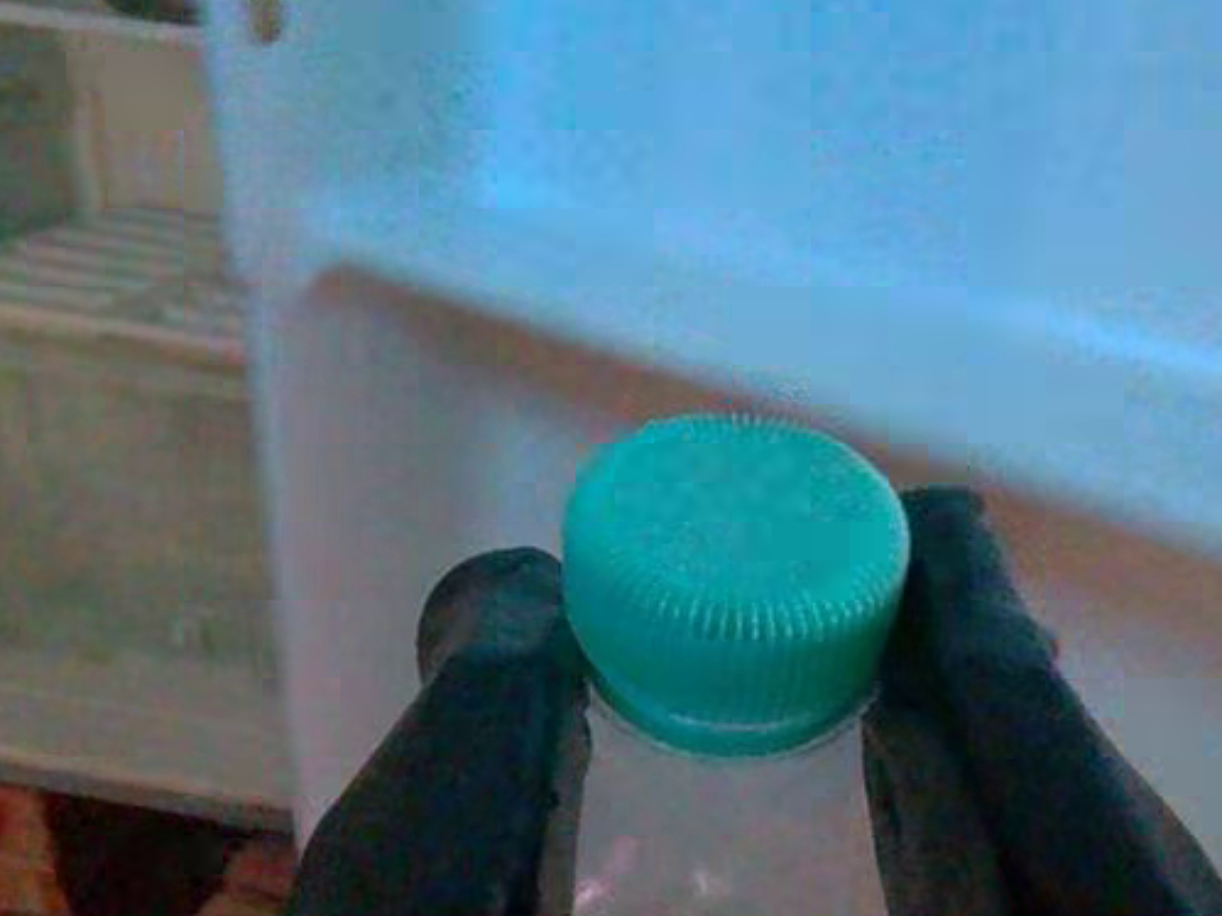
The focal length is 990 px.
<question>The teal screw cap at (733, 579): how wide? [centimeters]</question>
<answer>2.8</answer>
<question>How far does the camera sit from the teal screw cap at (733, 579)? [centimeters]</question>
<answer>7.7</answer>
